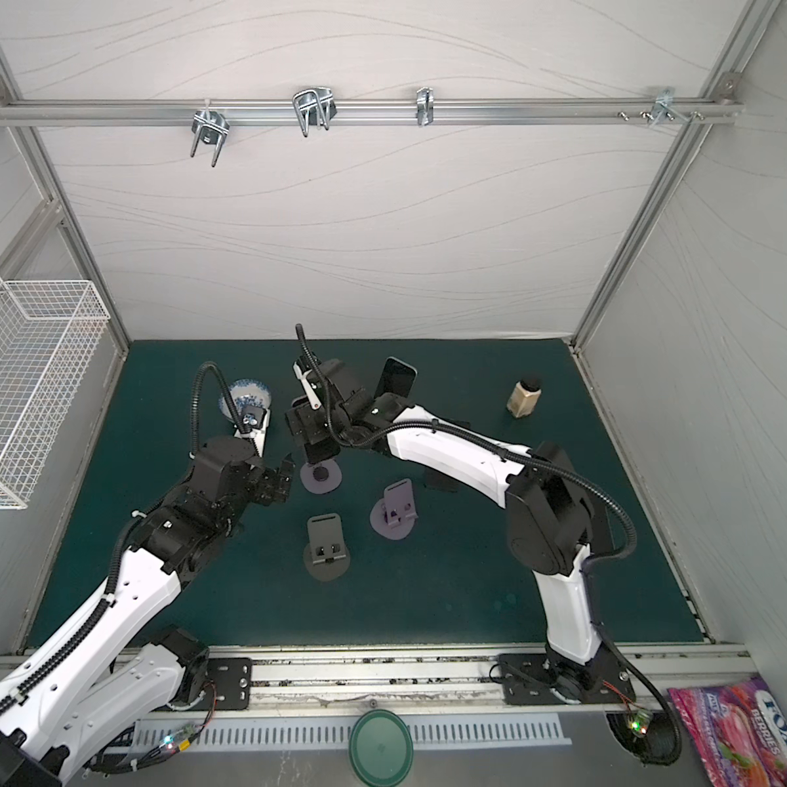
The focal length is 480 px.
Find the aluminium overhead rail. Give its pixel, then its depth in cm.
(344, 111), 80.2 cm
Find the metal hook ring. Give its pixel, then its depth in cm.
(423, 113), 79.7 cm
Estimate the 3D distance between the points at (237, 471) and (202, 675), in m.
0.34
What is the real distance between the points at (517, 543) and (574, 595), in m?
0.12
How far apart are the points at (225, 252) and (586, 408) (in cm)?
90.4
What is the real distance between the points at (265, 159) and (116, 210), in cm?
33.7
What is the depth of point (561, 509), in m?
0.55
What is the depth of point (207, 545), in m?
0.54
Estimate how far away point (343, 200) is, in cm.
97.2
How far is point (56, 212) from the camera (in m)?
0.95
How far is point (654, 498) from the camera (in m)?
1.01
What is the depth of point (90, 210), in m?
0.98
